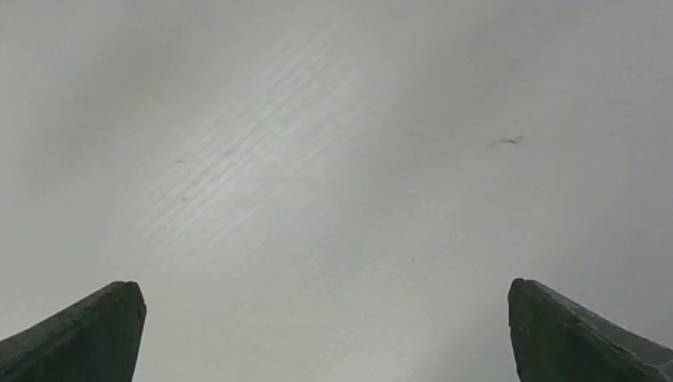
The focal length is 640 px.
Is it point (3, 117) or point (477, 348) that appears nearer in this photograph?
point (477, 348)

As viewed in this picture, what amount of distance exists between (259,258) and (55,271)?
128mm

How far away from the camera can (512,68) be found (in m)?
0.30

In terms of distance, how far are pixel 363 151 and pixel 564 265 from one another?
0.11 meters

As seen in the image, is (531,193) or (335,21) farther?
(335,21)

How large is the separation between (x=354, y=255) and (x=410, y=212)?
3.6 cm

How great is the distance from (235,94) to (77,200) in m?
0.11

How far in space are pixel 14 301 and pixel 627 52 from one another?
0.36 metres

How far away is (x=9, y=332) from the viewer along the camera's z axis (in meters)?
0.38

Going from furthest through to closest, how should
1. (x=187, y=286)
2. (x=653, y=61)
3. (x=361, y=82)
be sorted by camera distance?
(x=187, y=286)
(x=361, y=82)
(x=653, y=61)

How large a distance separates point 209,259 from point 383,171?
10.6 cm

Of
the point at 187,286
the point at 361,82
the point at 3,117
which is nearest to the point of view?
the point at 361,82

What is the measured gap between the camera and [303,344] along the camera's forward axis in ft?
1.07

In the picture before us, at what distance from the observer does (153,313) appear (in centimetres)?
35.1

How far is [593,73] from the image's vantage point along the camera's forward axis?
0.29 m

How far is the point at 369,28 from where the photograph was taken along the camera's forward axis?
32.3cm

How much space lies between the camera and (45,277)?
1.214ft

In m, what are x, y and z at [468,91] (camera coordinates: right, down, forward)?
(0.063, -0.048, 0.310)

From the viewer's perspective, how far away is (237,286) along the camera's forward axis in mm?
338

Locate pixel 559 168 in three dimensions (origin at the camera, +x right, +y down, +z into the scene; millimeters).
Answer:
(104, -10, 298)

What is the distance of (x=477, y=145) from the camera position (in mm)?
308

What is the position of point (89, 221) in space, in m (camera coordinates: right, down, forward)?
(-0.141, 0.018, 0.363)

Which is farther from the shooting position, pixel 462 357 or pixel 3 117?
pixel 3 117
